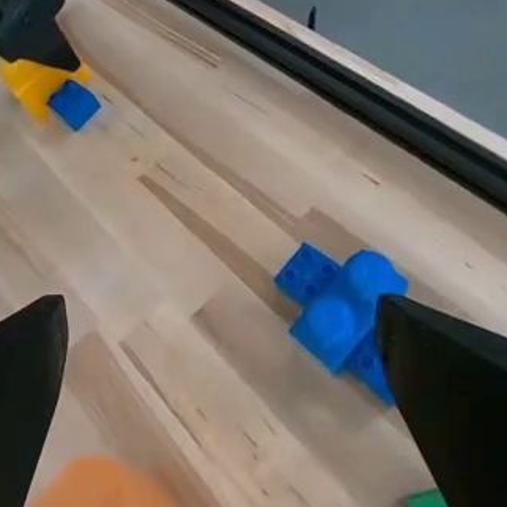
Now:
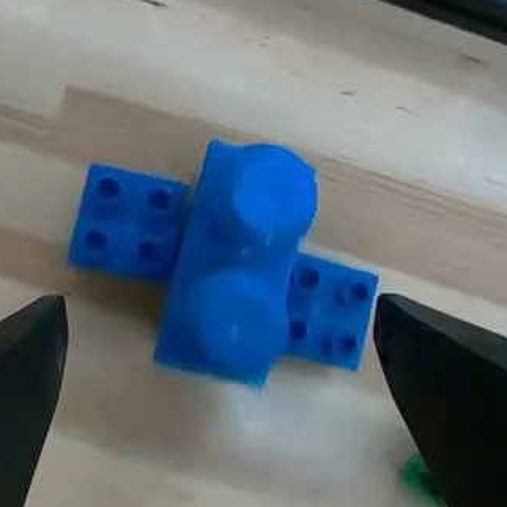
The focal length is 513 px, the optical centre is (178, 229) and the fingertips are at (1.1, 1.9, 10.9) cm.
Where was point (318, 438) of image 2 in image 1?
[361, 442]
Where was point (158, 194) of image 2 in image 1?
[327, 266]
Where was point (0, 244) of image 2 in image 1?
[246, 263]
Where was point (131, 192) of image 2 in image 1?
[316, 261]
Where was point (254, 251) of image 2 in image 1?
[353, 297]
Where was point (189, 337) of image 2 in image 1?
[305, 318]
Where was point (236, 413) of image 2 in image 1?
[319, 400]
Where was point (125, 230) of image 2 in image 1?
[304, 276]
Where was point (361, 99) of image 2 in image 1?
[476, 273]
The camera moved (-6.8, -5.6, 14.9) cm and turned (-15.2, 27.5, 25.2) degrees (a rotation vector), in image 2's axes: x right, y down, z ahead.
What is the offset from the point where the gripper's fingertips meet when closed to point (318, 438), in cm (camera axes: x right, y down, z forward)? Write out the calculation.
Match in image 1: (361, 442)
Lens distortion: small
Without the rotation = (361, 442) rotated by (15.2, -27.5, -25.2) degrees = (146, 253)
Parallax in y = 253 − 438 = -185 px
Pixels from centre = 253 − 229 = 24 px
Depth = (focal length × move down − pixels from centre × move ahead) ÷ parallax = (513 × (-5.6) − 24 × 14.9) ÷ (-185) = (-2872.8 − 357.6) ÷ (-185) = -3230.4 ÷ (-185) = 17.5 cm
Right of the camera = (x − centre x) × depth ÷ focal length = (318 − 178) × 17.5 ÷ 513 = 4.8 cm
Down from the camera = (y − centre y) × depth ÷ focal length = (438 − 229) × 17.5 ÷ 513 = 7.1 cm
From the fingertips = (right, down, depth) − fingertips = (4.8, 7.1, 17.5) − (1.1, 1.9, 10.9) = (3.7, 5.2, 6.6) cm
Would the fingertips close on that exact spot? no
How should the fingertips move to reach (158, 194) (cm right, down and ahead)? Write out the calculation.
Match in image 1: (327, 266)
Lens distortion: small
Without the rotation = (327, 266) rotated by (15.2, -27.5, -25.2) degrees = (53, 118)
Parallax in x = 53 − 158 = -105 px
Pixels from centre = 53 − 178 = -125 px
Depth = (focal length × move right − pixels from centre × move ahead) ÷ parallax = (513 × (-6.8) − (-125) × 14.9) ÷ (-105) = (-3488.4 − (-1862.5)) ÷ (-105) = -1625.9 ÷ (-105) = 15.5 cm
Right of the camera = (x − centre x) × depth ÷ focal length = (158 − 178) × 15.5 ÷ 513 = -0.6 cm
Down from the camera = (y − centre y) × depth ÷ focal length = (194 − 229) × 15.5 ÷ 513 = -1.1 cm
From the fingertips = (right, down, depth) − fingertips = (-0.6, -1.1, 15.5) − (1.1, 1.9, 10.9) = (-1.7, -3.0, 4.6) cm
Would the fingertips close on that exact spot? no
